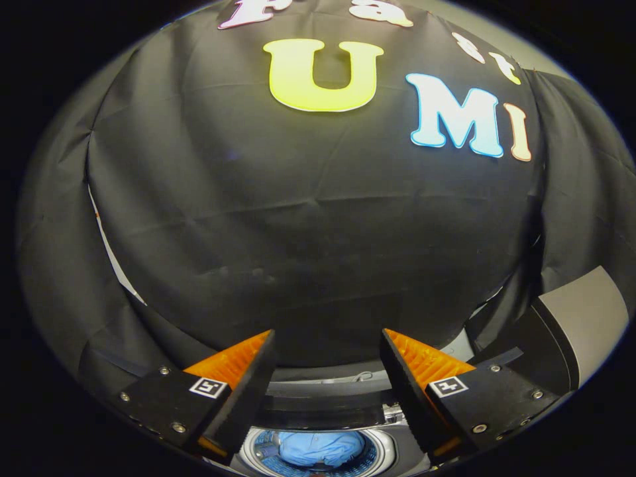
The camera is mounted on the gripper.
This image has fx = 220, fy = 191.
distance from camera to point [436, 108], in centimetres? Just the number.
46.0

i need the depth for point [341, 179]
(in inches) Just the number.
21.5

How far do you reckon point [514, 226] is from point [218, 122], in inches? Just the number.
44.1

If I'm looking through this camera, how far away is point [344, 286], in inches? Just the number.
27.0

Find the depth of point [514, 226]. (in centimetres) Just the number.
64.1

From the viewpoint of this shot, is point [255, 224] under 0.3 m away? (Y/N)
N

